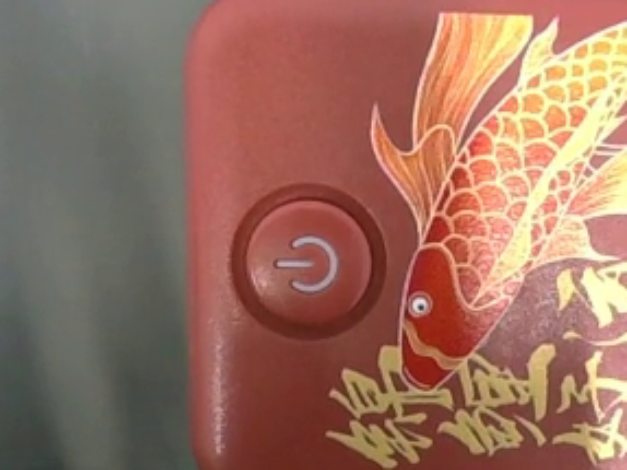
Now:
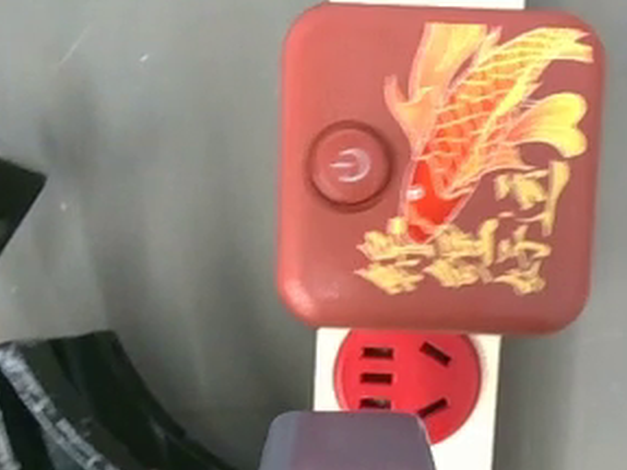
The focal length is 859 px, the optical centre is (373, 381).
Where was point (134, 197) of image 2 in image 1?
out of view
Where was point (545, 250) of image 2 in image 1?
moved
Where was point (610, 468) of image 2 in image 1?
out of view
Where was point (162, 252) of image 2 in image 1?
out of view
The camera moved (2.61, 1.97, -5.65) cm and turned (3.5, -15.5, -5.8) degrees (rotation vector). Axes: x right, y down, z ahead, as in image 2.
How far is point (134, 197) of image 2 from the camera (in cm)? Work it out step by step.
In image 1: out of view, so can't triangulate
Depth by eye ~ 27.3 cm
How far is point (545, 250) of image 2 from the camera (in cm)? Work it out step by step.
In image 1: it moved, so can't triangulate
Depth by eye ~ 15.2 cm
